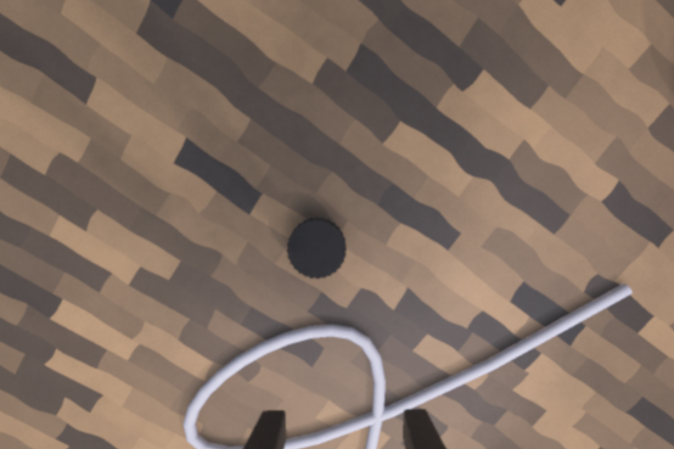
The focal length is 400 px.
Q: Work out how far the cap located at x=316, y=247 is from the camera's viewpoint. In cm, please.
A: about 19.9 cm
Q: fingers -> the surface at x=650, y=196: lateral, vertical, depth? In cm, please.
A: 16.0 cm right, 8.3 cm up, 7.5 cm forward
Q: Relative to my gripper, is the surface at x=606, y=438 on the left or the right?
A: right
Q: how far left right up down to get on the cap located at x=316, y=247
In cm, please.
A: 1.3 cm left, 5.9 cm up
